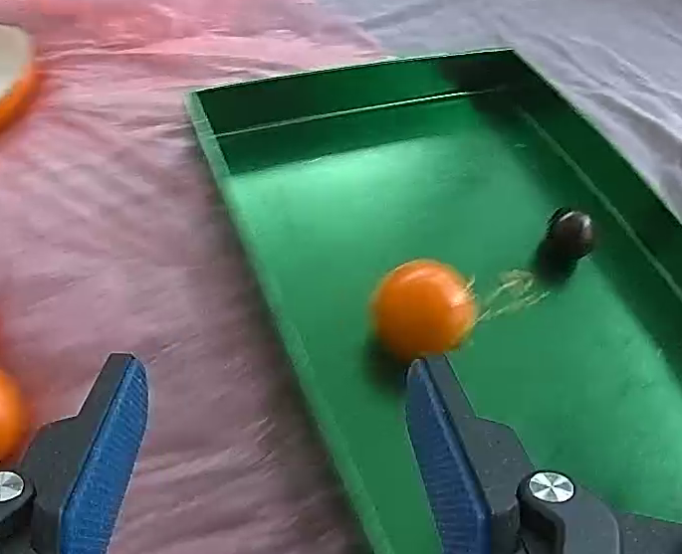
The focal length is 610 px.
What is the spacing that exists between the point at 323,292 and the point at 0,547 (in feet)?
0.717

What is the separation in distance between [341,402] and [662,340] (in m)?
0.167

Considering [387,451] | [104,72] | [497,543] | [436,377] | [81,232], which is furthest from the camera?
[104,72]

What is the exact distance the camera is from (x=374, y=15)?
45.1 centimetres

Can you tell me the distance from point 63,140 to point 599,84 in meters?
0.373

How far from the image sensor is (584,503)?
0.254 feet

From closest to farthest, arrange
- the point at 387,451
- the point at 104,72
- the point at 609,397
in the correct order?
the point at 387,451
the point at 609,397
the point at 104,72

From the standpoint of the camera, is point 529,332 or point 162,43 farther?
point 162,43

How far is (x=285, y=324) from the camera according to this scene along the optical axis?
0.226 m

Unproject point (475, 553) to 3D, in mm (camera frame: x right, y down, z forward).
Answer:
(19, 38, 76)

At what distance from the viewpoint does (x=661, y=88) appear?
0.412 m

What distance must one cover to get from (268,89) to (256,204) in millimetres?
71

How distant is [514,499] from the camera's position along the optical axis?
0.262ft

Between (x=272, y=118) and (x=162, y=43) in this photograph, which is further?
(x=162, y=43)

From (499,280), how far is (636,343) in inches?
3.07

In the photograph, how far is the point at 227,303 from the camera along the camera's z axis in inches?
10.57

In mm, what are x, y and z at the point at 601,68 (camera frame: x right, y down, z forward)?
(206, -155, 424)

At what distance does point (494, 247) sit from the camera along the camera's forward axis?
0.307m

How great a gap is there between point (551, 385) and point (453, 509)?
0.188m

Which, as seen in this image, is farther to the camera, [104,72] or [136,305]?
[104,72]

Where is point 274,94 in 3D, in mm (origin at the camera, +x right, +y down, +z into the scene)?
(-37, -102, 332)

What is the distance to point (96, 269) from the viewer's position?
0.270 m

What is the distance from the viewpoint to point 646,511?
0.732ft
